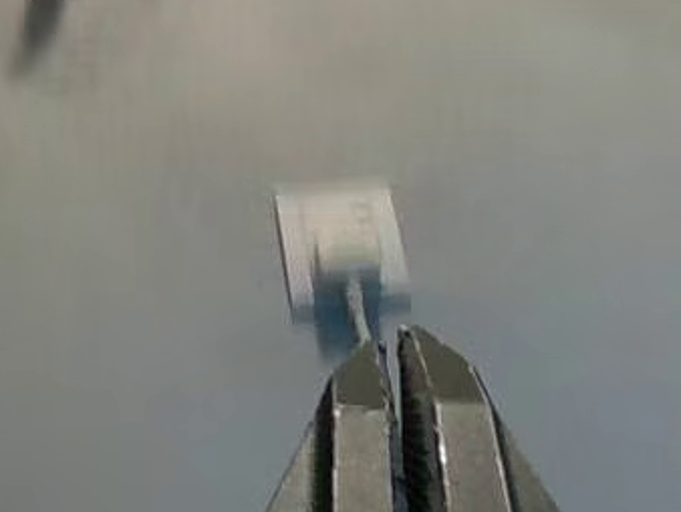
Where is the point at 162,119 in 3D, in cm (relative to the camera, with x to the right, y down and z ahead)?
(-12.1, -9.2, 54.6)

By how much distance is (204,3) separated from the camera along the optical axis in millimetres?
592

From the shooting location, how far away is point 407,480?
85 millimetres

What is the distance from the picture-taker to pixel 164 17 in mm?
581

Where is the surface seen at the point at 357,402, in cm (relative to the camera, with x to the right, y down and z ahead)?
(0.2, 1.6, 9.2)

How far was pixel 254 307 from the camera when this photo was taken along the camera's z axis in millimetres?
501

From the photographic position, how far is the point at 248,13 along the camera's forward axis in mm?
594

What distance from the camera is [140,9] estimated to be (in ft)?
1.907

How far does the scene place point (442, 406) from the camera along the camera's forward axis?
8.9cm

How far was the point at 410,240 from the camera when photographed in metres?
0.536

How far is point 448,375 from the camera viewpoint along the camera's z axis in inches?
3.72
